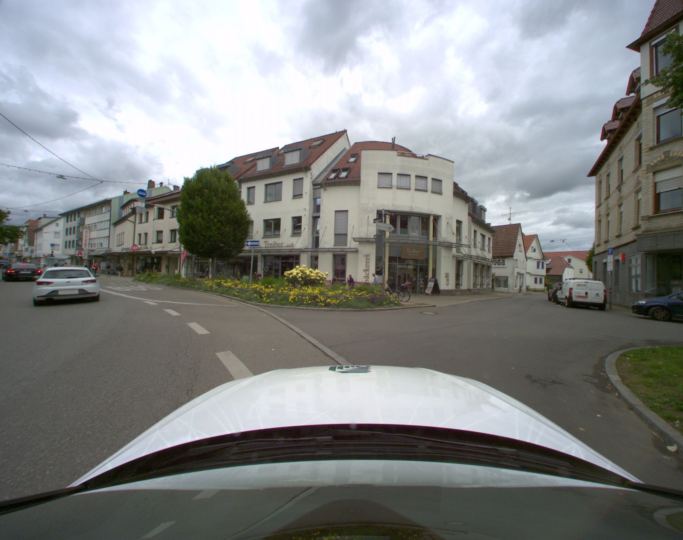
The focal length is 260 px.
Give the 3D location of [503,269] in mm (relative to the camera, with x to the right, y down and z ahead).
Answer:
(21252, 133, 34608)

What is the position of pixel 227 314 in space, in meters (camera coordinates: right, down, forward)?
(-3.71, 1.42, 7.97)

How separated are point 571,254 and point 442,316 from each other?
84665 mm

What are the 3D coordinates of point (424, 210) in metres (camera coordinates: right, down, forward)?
(6.02, -4.39, 19.62)

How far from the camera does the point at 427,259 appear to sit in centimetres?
2042

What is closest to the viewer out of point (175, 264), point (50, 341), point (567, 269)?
point (50, 341)

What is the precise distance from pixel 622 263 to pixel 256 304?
2244 centimetres

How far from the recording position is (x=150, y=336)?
5376 millimetres

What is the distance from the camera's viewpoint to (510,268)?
34.0m

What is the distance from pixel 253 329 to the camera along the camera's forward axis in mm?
6213

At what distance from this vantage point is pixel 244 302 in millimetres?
10904

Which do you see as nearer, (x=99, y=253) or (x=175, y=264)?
(x=175, y=264)

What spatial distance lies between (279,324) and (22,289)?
18588mm

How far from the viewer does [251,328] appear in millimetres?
6333

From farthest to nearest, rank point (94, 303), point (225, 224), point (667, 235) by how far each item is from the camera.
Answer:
1. point (225, 224)
2. point (667, 235)
3. point (94, 303)

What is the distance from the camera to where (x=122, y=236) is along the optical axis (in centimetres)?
3650

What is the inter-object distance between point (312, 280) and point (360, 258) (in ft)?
23.5

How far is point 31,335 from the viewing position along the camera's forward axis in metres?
5.46

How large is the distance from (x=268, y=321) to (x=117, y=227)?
46.3 metres

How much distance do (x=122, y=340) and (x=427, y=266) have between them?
18.8 m

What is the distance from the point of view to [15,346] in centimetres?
469

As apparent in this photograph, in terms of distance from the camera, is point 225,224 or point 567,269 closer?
point 225,224

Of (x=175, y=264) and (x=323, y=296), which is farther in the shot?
(x=175, y=264)
